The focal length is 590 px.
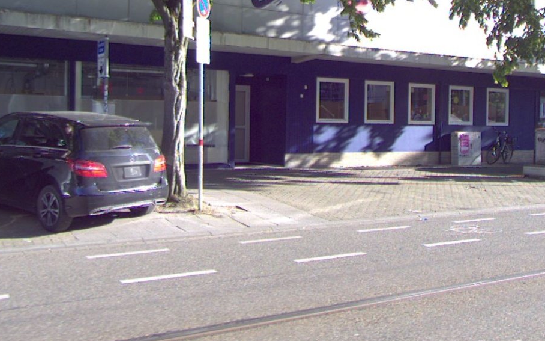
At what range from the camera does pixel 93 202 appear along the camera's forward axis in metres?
8.07

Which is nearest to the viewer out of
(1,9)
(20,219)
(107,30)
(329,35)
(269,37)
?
(20,219)

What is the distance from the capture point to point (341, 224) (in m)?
8.65

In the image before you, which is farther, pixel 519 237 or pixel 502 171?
pixel 502 171

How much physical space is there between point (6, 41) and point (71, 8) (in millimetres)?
2043

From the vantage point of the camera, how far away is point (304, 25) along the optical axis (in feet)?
55.4

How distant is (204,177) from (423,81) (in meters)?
10.2

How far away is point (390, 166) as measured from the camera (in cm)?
1670

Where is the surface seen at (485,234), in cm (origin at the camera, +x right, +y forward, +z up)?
(280, 786, -80)

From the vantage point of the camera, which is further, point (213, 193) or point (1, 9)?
point (1, 9)

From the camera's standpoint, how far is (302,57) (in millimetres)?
17015

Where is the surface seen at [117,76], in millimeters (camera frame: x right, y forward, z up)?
(-5010, 18969, 2928)

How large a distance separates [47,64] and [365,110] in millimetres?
10418

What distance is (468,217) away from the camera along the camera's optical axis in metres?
9.36

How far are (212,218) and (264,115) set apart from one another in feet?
30.1

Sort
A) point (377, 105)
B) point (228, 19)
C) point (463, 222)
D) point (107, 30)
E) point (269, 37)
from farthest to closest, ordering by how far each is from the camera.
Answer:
point (377, 105)
point (228, 19)
point (269, 37)
point (107, 30)
point (463, 222)

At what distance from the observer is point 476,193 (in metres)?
12.4

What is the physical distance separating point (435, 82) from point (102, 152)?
14250 mm

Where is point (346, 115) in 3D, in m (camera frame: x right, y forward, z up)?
(2.26, 18.09, 1.64)

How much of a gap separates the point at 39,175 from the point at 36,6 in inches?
195

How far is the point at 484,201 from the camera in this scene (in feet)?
37.8

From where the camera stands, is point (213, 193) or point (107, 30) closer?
point (213, 193)

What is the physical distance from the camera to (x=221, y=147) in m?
16.2
